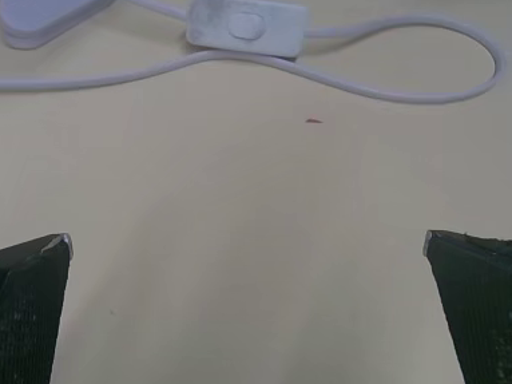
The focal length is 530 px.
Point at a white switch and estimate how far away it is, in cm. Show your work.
Pixel: (238, 24)
Endpoints: (188, 17), (303, 32)
Span in the image = √((303 − 188)² + (32 − 17)²) = 116 px
Real span ≈ 5.5 cm
Distance = focal length × real span / span in the image = 530 × 5.5 / 116 = 25.1 cm
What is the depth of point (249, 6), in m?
0.245
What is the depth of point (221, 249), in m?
0.188
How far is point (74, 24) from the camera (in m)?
0.271
